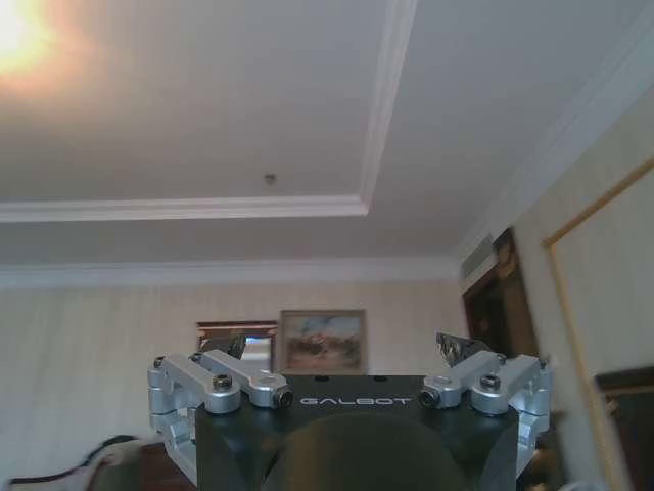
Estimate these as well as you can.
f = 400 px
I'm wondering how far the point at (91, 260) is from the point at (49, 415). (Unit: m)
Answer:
1.42 m
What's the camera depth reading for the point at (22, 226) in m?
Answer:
3.16 m
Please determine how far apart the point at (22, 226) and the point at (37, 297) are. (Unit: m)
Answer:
1.08 m
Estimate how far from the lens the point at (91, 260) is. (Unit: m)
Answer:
3.87 m
